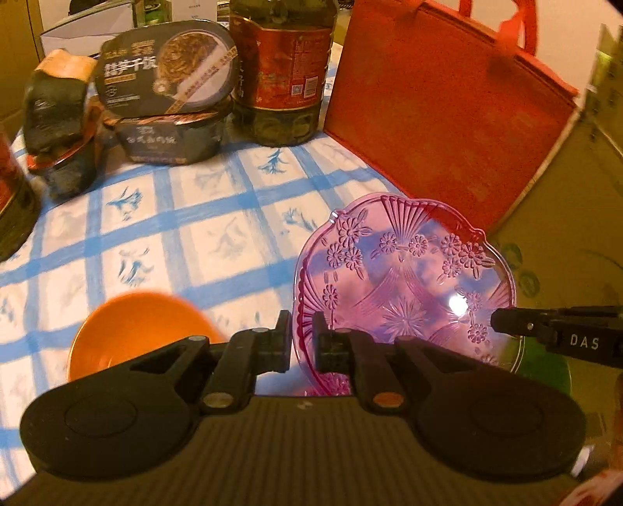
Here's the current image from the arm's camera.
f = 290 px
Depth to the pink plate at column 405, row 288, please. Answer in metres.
It's 0.215 metres away.

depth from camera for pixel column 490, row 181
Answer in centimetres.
It's about 30.4 centimetres away.

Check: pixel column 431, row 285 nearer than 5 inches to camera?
No

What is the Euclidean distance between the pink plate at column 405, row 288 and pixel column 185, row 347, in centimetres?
17.4 centimetres or so.

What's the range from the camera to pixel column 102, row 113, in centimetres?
It's about 32.8 centimetres away.

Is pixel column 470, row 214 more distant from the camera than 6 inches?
Yes

